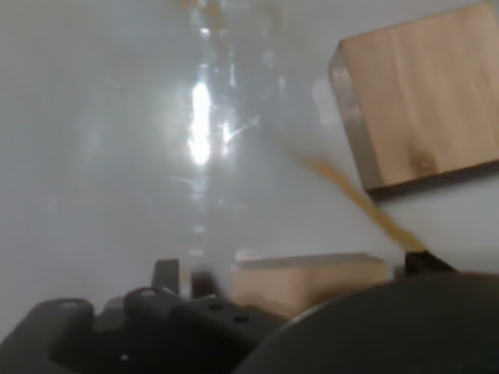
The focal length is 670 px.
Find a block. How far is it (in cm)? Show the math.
Location: (428, 92)
Edges: (410, 22), (451, 171)
Apparent size = √((451 − 410)² + (171 − 22)²) = 155 px
Real size ≈ 4.9 cm
Distance from the camera = focal length × real size ÷ apparent size = 670 × 4.9 ÷ 155 = 21.2 cm
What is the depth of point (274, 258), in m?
0.233
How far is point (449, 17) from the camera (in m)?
0.218
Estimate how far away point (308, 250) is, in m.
0.258
